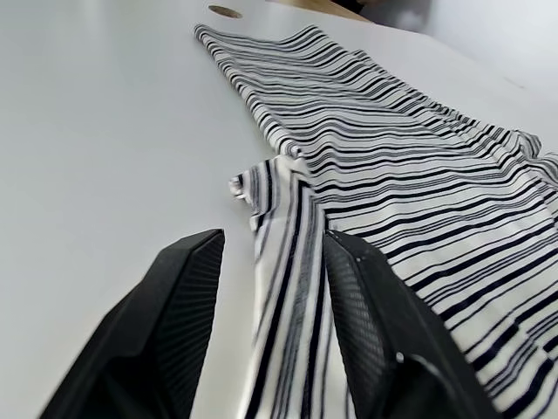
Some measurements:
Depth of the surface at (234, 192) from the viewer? About 174 millimetres.
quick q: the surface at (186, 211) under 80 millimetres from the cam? Nope
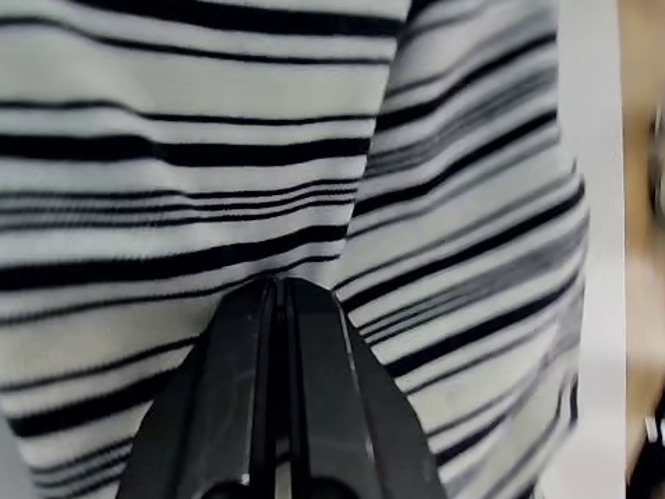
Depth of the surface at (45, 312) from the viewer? About 68 millimetres.
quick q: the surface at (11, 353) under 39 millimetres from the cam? Nope
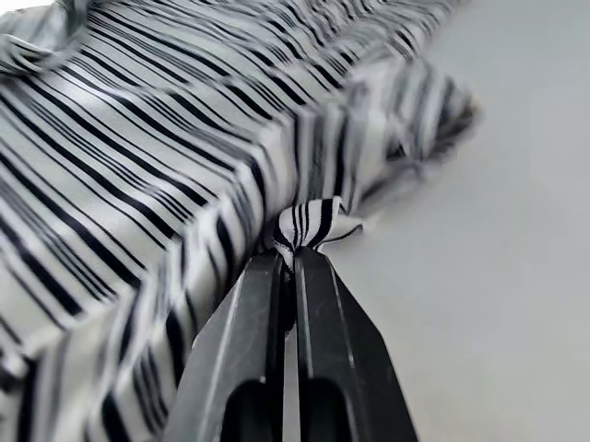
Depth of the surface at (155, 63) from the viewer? About 178 millimetres.
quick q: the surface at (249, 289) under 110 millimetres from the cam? Yep
